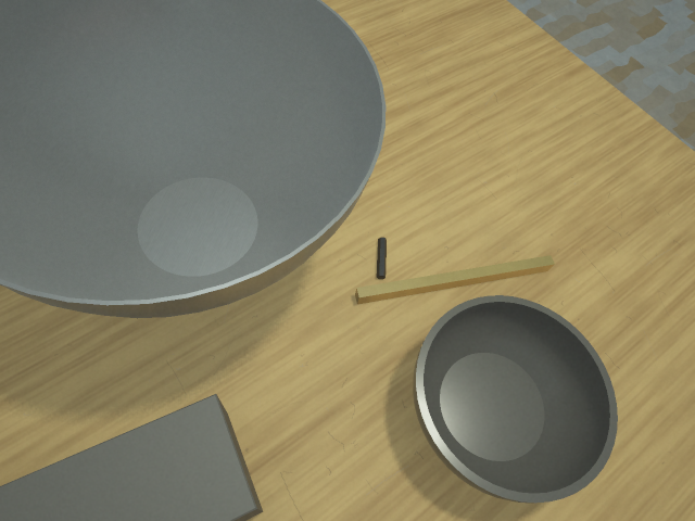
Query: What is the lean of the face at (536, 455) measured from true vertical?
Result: 51°
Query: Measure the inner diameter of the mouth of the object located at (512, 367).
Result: 4.6 in
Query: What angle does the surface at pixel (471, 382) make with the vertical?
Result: 90°
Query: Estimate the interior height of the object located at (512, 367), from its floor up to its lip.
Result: 1.7 in
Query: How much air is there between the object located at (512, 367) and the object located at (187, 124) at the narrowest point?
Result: 3.6 in
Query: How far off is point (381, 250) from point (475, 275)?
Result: 3.0 in
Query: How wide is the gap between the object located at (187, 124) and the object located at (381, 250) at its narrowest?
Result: 2.8 in
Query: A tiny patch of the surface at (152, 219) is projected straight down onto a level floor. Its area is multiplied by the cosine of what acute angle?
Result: 0°
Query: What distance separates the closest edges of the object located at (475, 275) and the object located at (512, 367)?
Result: 1.4 in
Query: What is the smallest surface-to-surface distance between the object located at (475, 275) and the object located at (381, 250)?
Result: 0.3 in
